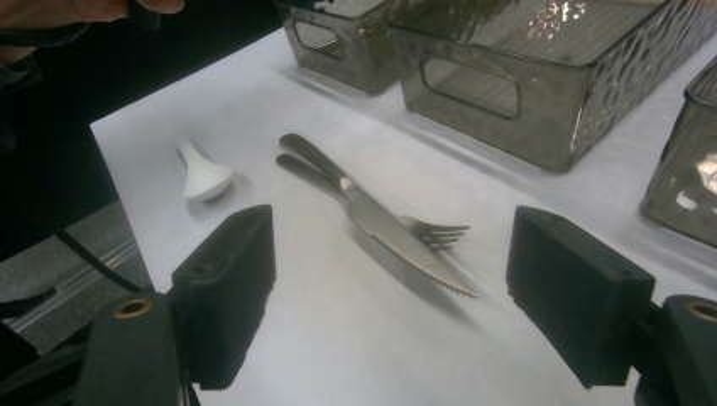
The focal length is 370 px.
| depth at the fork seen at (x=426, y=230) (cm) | 23.0 |
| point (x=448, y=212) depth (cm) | 23.8 |
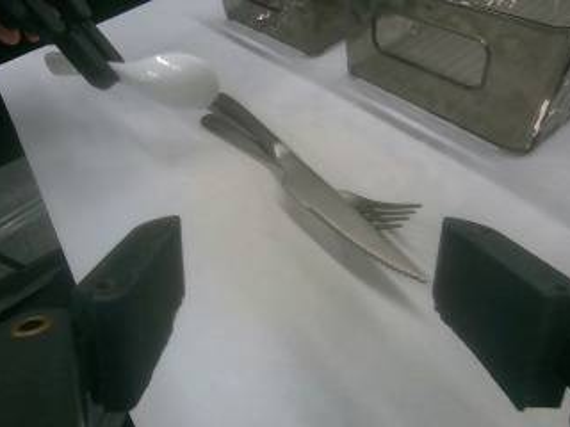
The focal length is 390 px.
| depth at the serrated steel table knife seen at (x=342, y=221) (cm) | 19.9 |
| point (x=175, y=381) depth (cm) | 17.7 |
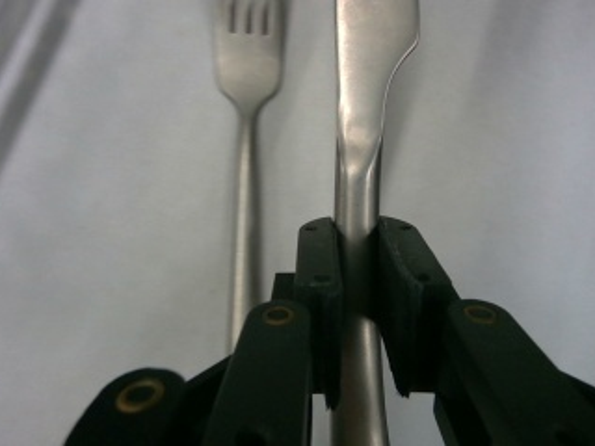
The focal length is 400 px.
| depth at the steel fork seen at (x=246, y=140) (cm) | 14.1 |
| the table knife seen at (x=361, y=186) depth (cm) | 9.1 |
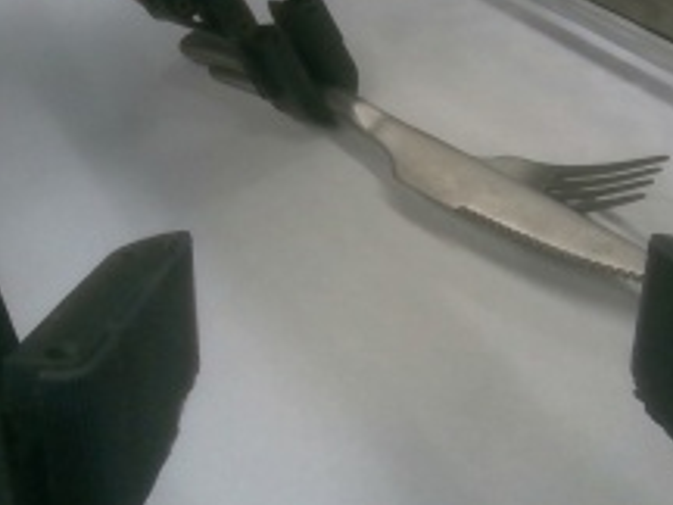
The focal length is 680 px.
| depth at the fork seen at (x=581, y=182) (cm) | 21.1 |
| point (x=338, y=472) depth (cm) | 17.7 |
